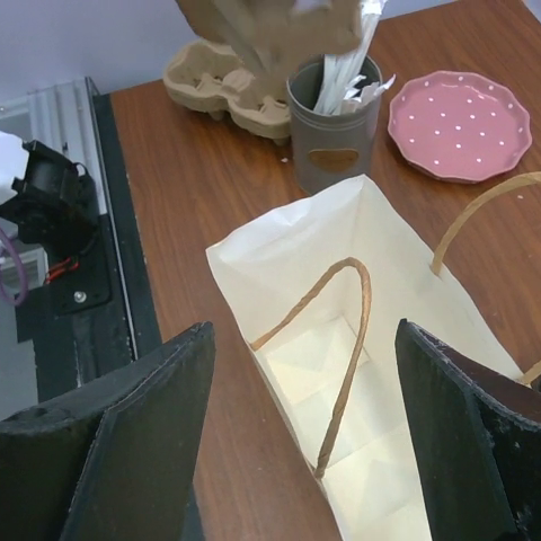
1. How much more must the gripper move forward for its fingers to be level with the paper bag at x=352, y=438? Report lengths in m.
0.087
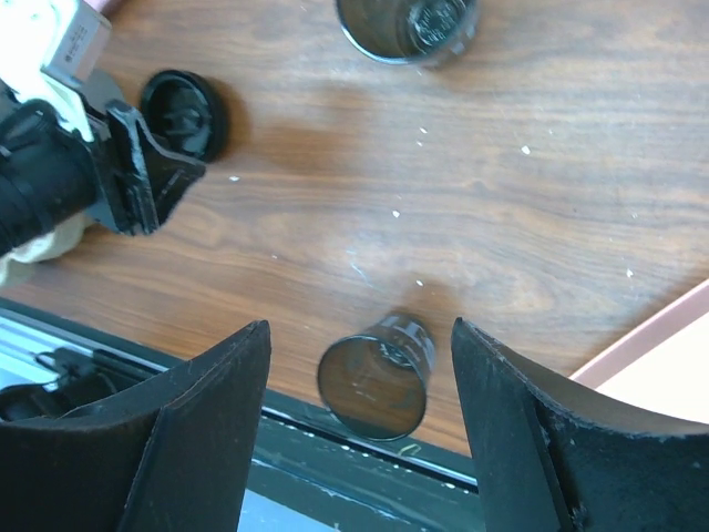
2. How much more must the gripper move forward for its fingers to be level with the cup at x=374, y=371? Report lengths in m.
0.078
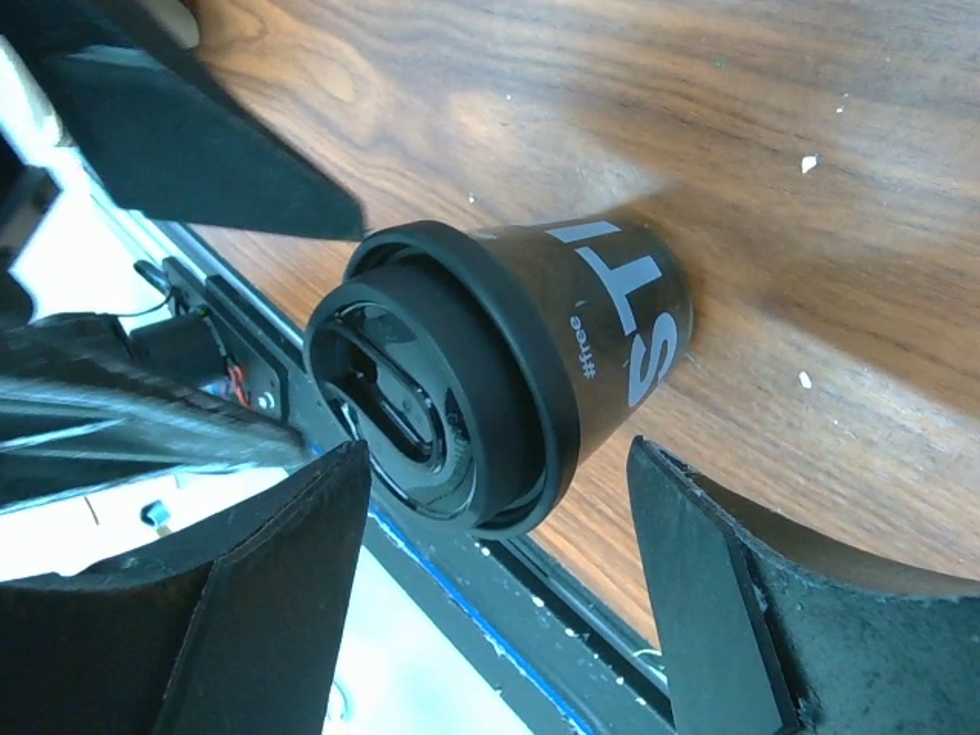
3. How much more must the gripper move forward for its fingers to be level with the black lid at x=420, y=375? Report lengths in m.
0.011
